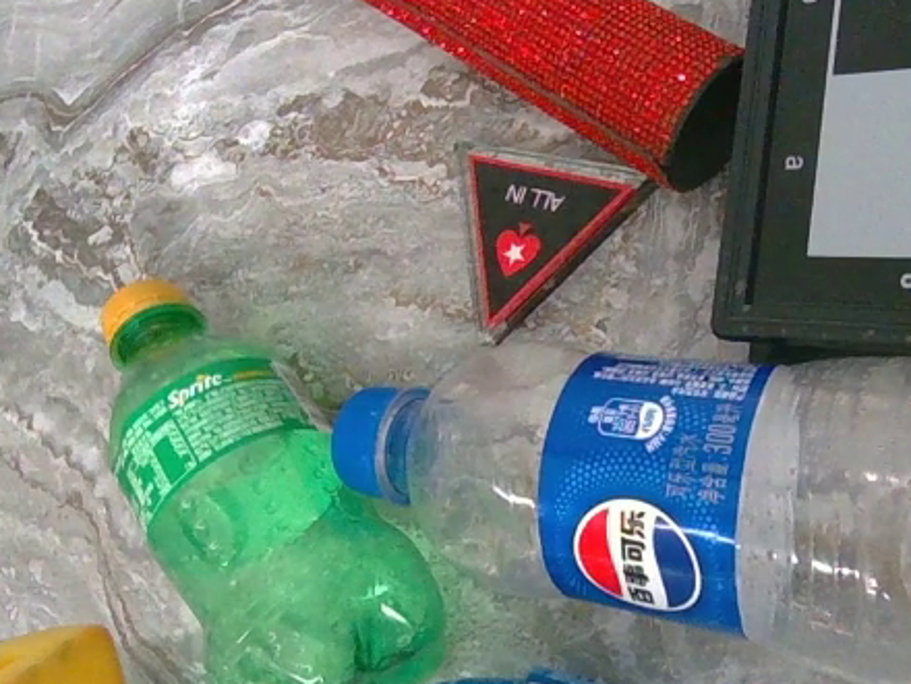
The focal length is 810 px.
- If the red glittery tube is towed to the right on screen, is it being pulled toward the green bottle at 315,602?
A: no B: yes
- A
- Is it false that the red glittery tube sits right of the photo's centre?
A: no B: yes
- A
- If you stood in front of the camera, facing it, which way, left or right, would you turn your head to look straight at the green bottle at 315,602?
A: right B: left
- A
- With y measured upward from the image's bottom edge, which of the green bottle at 315,602 or the red glittery tube comes first when sorting by y descending?
A: the green bottle B: the red glittery tube
- B
